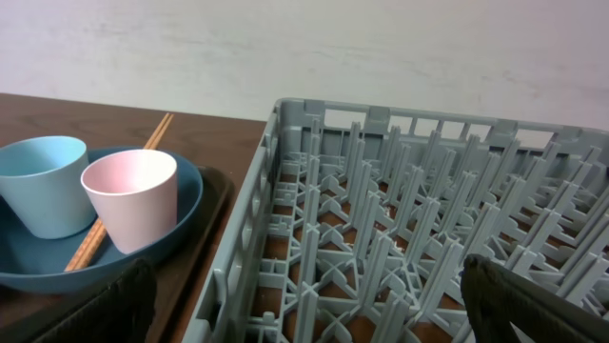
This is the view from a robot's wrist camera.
Of the brown serving tray at <22, 304> and the light blue cup, the object located farther from the end-effector's fingertips is the light blue cup.
For the large round blue plate at <34, 257> to line up with the gripper, a person would need to move it in this view to the right.
